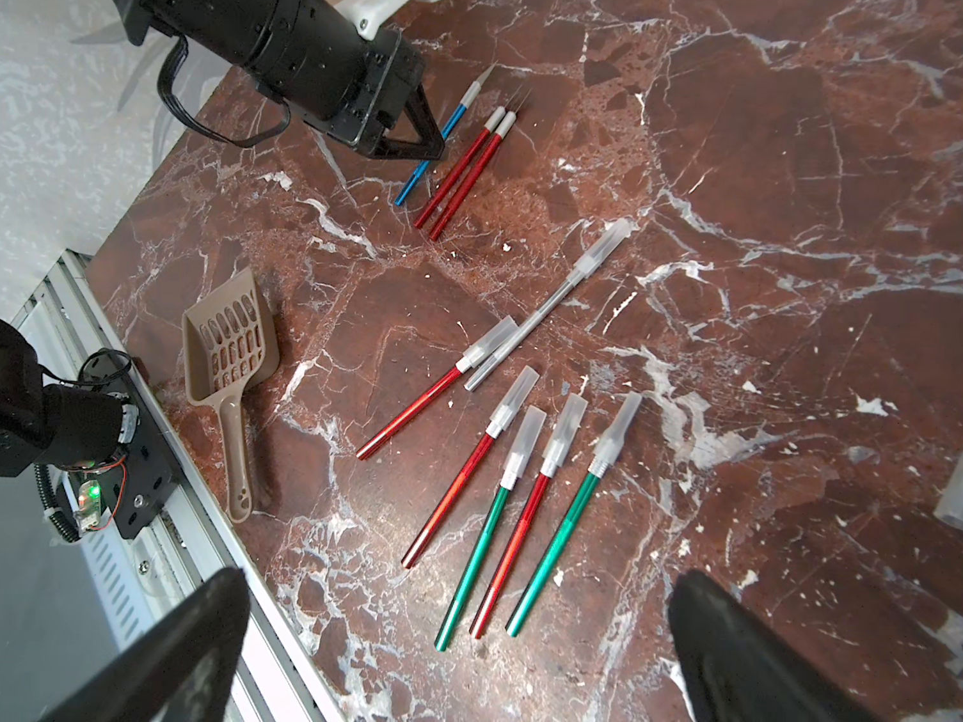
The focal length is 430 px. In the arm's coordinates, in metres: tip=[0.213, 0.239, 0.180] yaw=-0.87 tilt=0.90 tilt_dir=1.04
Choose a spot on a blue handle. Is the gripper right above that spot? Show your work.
Blue handle: at (459, 112)
Spot straight below the gripper: (577, 546)
Gap right in the image ≈ -0.068 m
Gap up in the image ≈ 0.318 m
Image right, in the arm's axes = (cos(yaw), sin(yaw)) = (cos(-0.87), sin(-0.87)) = (0.645, -0.764)
Image up, in the arm's axes = (-sin(yaw), cos(yaw)) = (0.764, 0.645)
Move = gap right × image right + gap up × image up = -0.068 × (0.645, -0.764) + 0.318 × (0.764, 0.645) = (0.199, 0.257) m
Goal = tip + move = (0.213, 0.239) + (0.199, 0.257) = (0.412, 0.496) m
Distance to move = √(0.199² + 0.257²) = 0.325 m
Lined up (within 0.02 m)? 0.325 ≥ 0.02, so no
